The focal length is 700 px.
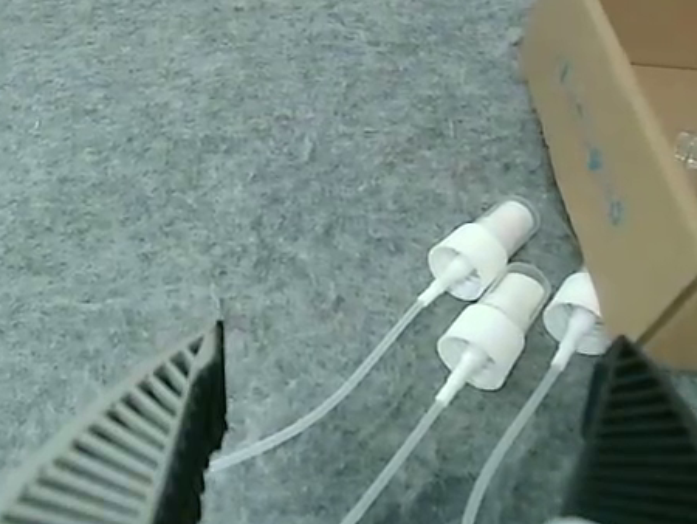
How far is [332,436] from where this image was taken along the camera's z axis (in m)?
0.199

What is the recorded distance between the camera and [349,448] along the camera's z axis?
198 millimetres

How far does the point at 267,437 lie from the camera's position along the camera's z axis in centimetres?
19.9

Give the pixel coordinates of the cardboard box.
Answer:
(615,180)

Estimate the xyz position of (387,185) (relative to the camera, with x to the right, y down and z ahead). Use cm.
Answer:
(1.5, -2.9, 26.0)

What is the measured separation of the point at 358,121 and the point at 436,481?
0.486 feet

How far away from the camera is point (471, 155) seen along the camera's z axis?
27.0cm

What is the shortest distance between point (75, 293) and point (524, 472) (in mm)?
151

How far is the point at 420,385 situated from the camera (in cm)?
20.9

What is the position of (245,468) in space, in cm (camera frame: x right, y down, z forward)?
(-2.9, 5.7, 19.4)

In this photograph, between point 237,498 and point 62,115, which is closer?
point 237,498

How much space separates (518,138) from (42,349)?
0.623 feet

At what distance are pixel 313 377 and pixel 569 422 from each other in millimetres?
73

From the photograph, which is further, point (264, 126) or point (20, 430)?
point (264, 126)

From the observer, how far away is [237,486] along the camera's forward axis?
0.192 m

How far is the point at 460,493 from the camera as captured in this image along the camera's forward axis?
0.193m

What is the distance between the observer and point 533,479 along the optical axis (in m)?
0.195
